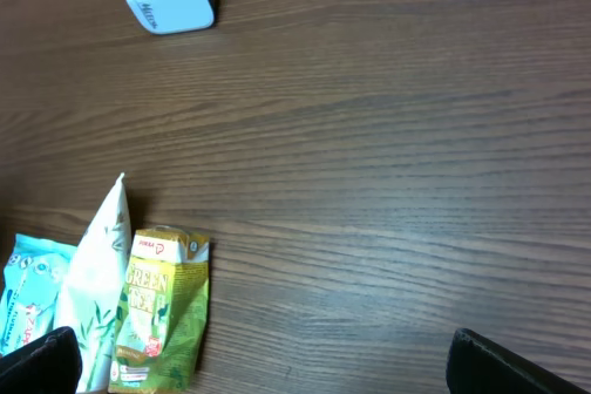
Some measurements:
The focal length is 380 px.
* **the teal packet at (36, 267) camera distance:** 0.365 m.
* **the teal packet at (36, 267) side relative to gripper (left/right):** Left.
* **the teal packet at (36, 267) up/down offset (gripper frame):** Down by 0.132 m.
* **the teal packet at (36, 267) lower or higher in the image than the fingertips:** Higher.
